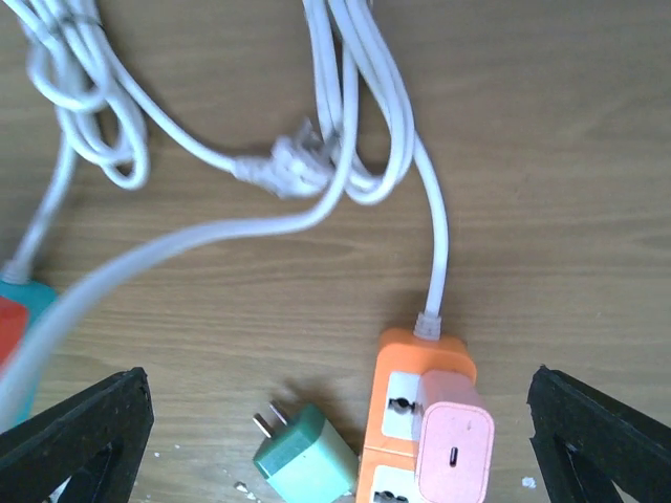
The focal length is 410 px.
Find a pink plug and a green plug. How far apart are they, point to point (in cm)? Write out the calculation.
Pink plug: at (453, 429), depth: about 15.7 cm
Green plug: at (304, 458), depth: about 21.5 cm
Offset across the image: about 7.4 cm
Depth offset = 21.5 - 15.7 = 5.8 cm
Distance = sqrt(offset across the image^2 + depth offset^2) = sqrt(7.4^2 + 5.8^2) = 9.4 cm
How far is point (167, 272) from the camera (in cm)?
24.9
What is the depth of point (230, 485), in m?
0.251
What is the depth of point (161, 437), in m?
0.256
